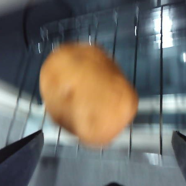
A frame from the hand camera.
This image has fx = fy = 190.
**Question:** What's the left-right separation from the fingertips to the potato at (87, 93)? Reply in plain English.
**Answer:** Laterally, the potato at (87, 93) lies away from the gripper tips by 1.3 cm to the left.

